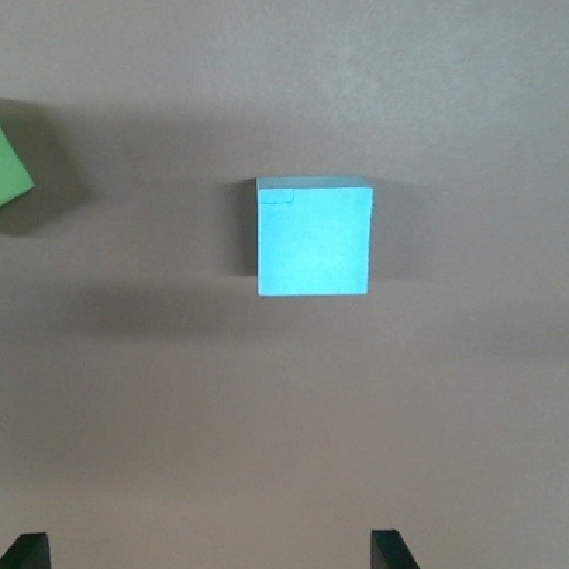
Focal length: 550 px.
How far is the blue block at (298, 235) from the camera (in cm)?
30.2
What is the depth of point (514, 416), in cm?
39.9
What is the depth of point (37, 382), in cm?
40.7
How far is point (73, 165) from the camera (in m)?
0.344
